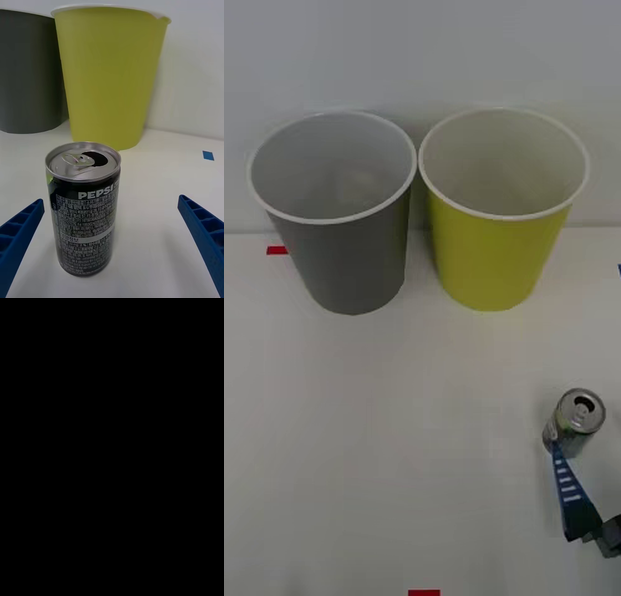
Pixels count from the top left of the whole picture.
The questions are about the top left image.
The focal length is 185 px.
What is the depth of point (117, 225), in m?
0.20
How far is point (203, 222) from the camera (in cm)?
10.8
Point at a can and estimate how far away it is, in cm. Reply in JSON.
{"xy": [86, 205], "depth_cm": 11.3}
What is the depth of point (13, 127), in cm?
40.8
